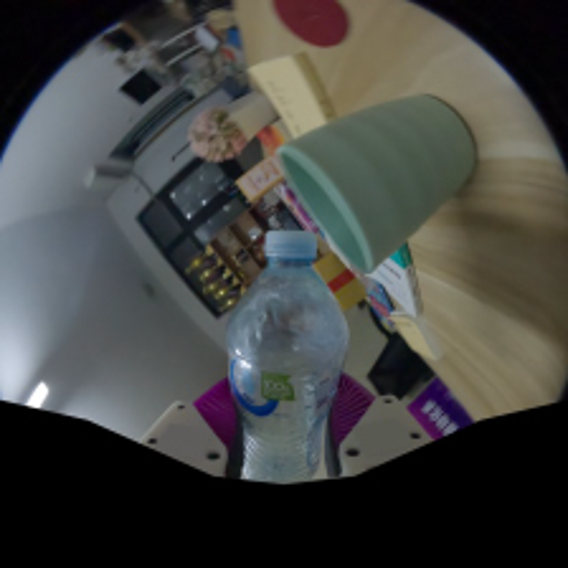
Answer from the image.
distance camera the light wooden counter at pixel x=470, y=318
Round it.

0.2 m.

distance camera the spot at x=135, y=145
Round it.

2.4 m.

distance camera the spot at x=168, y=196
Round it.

3.1 m.

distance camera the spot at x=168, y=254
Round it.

3.4 m.

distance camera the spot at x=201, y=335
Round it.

3.6 m.

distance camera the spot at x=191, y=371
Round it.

2.8 m.

